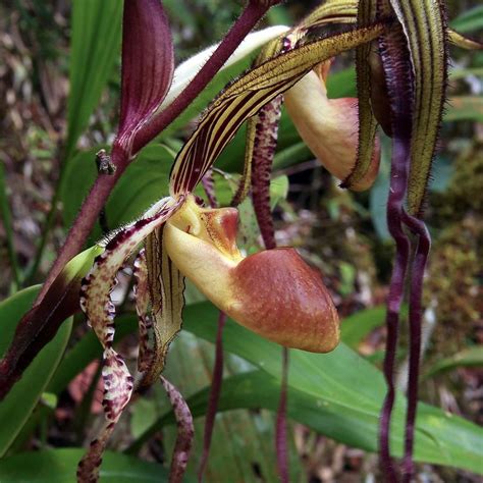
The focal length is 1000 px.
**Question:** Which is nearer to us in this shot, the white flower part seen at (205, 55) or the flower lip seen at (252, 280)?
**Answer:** the flower lip

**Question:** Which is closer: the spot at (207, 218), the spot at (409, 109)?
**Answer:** the spot at (409, 109)

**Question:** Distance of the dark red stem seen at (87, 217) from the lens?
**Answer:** 9.9 inches

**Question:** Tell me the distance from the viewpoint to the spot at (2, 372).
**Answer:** 9.7 inches

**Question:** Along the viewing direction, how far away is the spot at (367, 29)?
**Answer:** 8.9 inches

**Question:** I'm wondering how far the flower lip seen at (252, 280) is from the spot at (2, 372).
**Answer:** 2.6 inches

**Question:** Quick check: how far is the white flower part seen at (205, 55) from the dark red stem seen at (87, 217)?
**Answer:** 2.5 inches

